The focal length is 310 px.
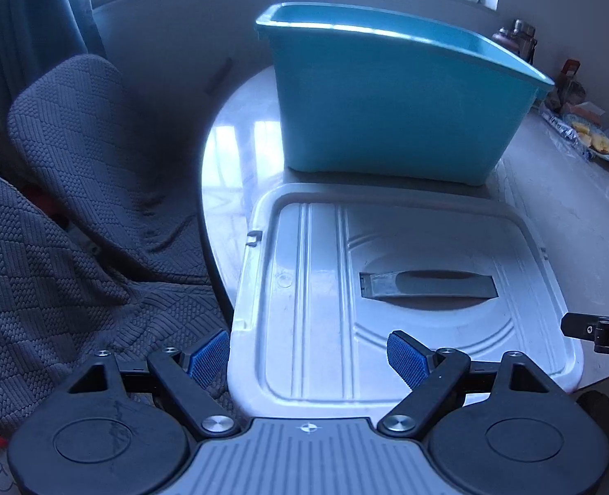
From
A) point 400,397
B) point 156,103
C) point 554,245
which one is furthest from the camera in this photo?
point 156,103

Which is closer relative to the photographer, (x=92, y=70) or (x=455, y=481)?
(x=455, y=481)

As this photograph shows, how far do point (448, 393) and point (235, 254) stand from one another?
22.7 cm

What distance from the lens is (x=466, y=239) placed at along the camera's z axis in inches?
10.78

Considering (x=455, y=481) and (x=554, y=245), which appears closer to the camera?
(x=455, y=481)

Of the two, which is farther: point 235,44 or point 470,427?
point 235,44

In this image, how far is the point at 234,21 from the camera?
0.63 metres

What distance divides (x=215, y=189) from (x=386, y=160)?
19.0 centimetres

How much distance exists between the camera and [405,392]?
0.595 feet

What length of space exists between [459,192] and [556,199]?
0.656ft

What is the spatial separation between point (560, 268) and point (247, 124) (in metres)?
0.46

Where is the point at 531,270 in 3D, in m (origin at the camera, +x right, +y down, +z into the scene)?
(0.229, 0.021, 0.251)

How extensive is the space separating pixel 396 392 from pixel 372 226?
0.492 feet

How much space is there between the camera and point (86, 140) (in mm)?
508

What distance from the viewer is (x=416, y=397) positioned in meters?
0.07

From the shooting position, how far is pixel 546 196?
357mm

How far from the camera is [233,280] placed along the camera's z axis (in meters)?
0.25

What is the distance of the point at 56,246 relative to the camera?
419mm

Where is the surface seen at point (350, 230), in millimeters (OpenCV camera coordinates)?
(41, -15, 275)

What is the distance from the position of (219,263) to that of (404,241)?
0.542 feet

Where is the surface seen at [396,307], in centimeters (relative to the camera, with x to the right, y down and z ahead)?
(7.0, 4.5, 22.6)

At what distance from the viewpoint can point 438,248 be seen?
0.869 feet

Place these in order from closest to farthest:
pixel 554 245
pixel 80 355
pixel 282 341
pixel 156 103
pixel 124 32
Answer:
pixel 282 341 < pixel 554 245 < pixel 80 355 < pixel 124 32 < pixel 156 103
